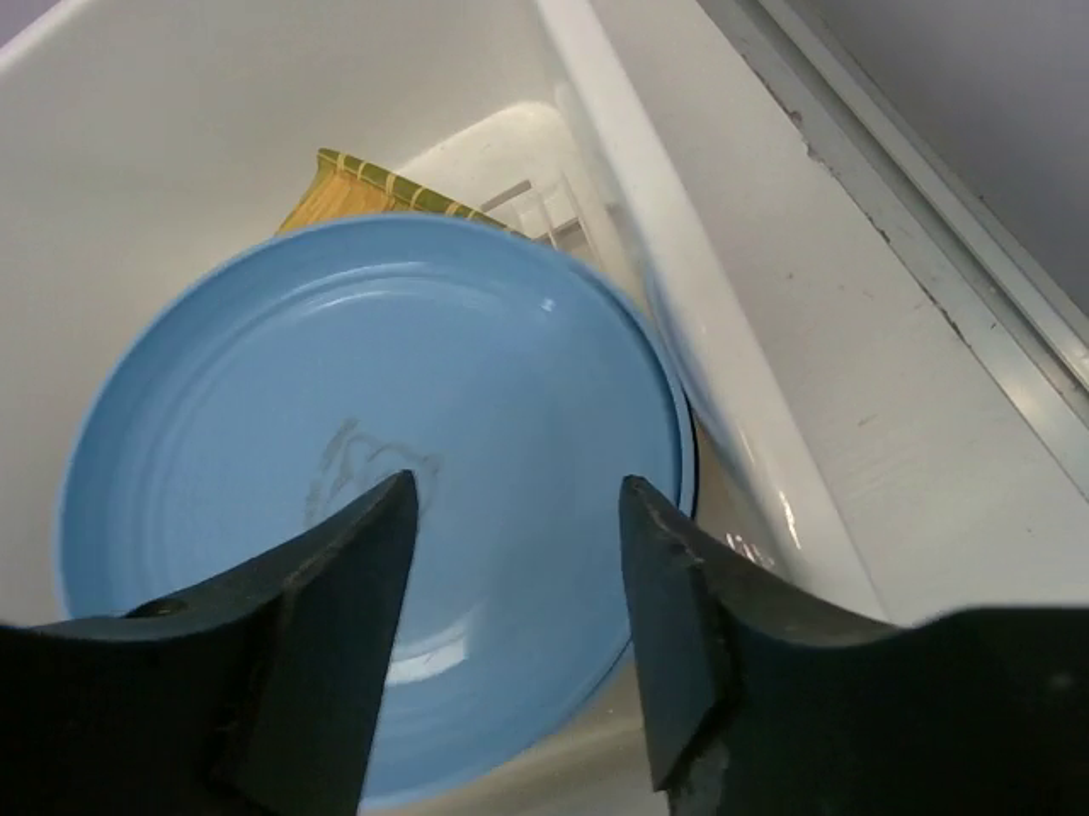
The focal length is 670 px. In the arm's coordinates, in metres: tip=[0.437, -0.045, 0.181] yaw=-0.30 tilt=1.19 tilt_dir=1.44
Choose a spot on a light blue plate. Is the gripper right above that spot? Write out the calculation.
Light blue plate: pixel (361, 349)
Spot straight below the gripper: (597, 520)
Gap right in the image ≈ -0.083 m
Gap up in the image ≈ 0.061 m
Image right, in the arm's axes = (cos(yaw), sin(yaw)) = (cos(-0.30), sin(-0.30)) = (0.955, -0.296)
Image up, in the arm's axes = (-sin(yaw), cos(yaw)) = (0.296, 0.955)
Move = gap right × image right + gap up × image up = -0.083 × (0.955, -0.296) + 0.061 × (0.296, 0.955) = (-0.061, 0.083) m
New position = tip + move = (0.437, -0.045) + (-0.061, 0.083) = (0.376, 0.038) m
Length of the move = √((-0.061)² + 0.083²) = 0.103 m
Lined up (within 0.02 m)? 0.103 ≥ 0.02, so no
